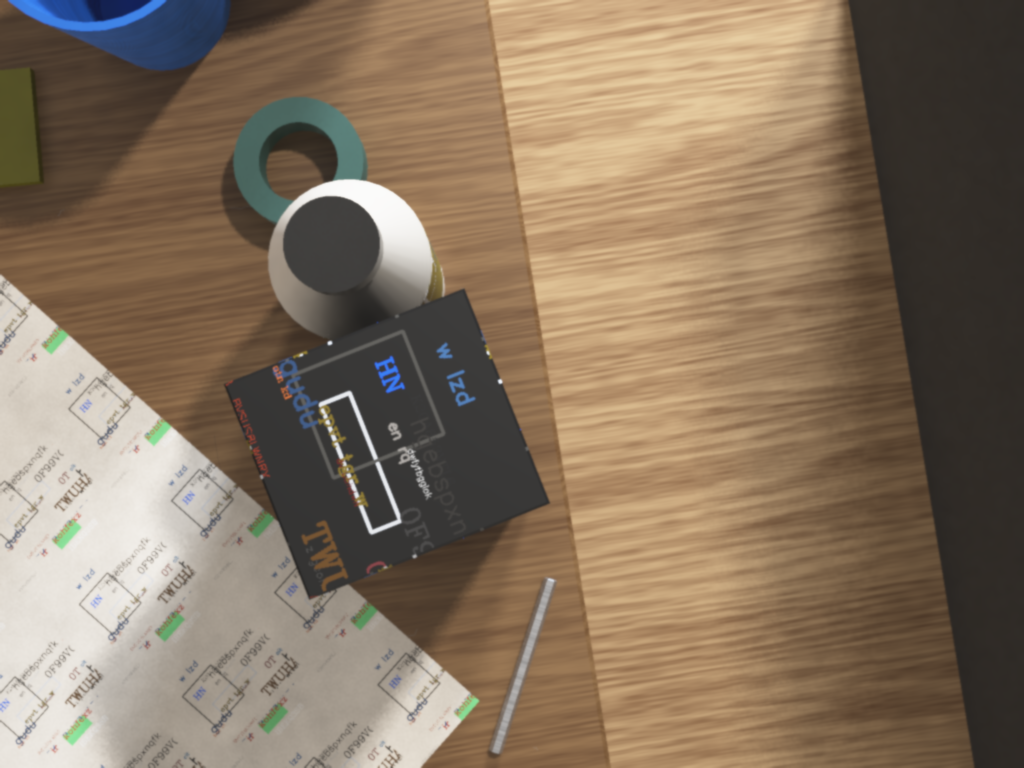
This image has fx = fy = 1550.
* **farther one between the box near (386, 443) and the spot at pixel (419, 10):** The spot at pixel (419, 10)
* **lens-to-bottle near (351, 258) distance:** 18.7 inches
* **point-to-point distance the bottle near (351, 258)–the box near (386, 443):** 2.6 inches
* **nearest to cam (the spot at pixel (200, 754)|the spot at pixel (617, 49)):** The spot at pixel (200, 754)
